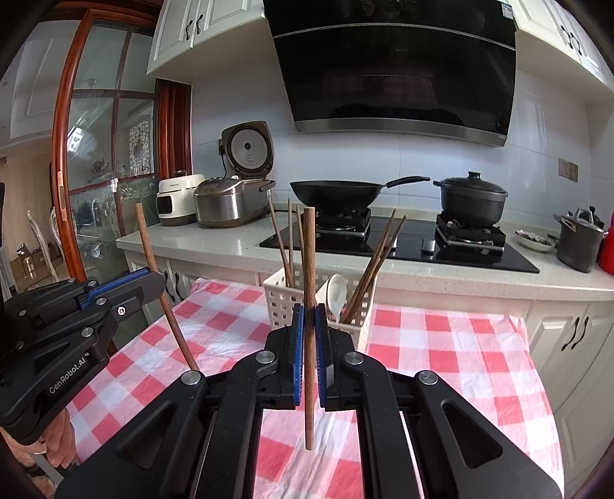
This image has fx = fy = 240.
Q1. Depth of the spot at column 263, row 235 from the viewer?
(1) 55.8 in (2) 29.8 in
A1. (2) 29.8 in

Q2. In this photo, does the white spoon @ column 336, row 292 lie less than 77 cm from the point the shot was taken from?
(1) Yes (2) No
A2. (1) Yes

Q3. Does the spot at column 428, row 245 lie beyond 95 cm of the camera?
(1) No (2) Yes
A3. (1) No

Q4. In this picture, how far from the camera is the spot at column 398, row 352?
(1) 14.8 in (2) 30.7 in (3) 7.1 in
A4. (1) 14.8 in

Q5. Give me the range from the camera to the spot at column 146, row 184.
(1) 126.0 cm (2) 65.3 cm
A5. (1) 126.0 cm

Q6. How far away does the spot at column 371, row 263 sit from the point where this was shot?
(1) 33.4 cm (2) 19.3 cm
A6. (1) 33.4 cm

